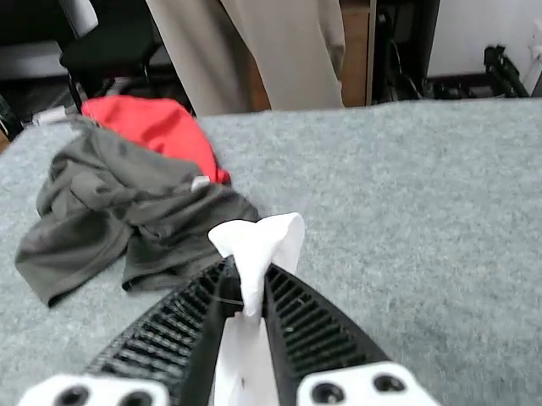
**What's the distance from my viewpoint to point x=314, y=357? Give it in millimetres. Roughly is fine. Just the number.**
88

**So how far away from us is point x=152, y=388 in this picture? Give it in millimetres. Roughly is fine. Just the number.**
73

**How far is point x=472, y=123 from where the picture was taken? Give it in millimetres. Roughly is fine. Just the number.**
435

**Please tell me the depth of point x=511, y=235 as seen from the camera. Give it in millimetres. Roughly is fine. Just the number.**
326

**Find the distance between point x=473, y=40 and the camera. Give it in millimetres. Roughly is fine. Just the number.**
1232

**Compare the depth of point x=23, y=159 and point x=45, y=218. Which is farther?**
point x=23, y=159

